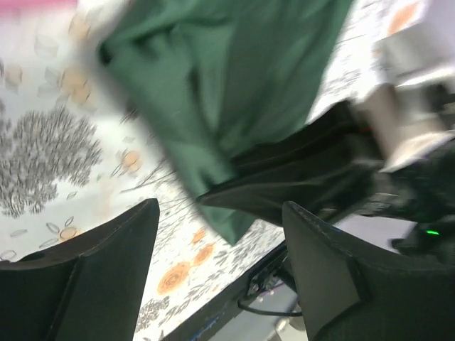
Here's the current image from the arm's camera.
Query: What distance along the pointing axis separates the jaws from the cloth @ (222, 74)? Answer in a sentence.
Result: Depth-wise, along the approach, the cloth @ (222, 74) lies in front of the fingers by 9.9 cm.
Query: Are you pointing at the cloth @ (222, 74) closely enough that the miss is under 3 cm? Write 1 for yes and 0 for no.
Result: 1
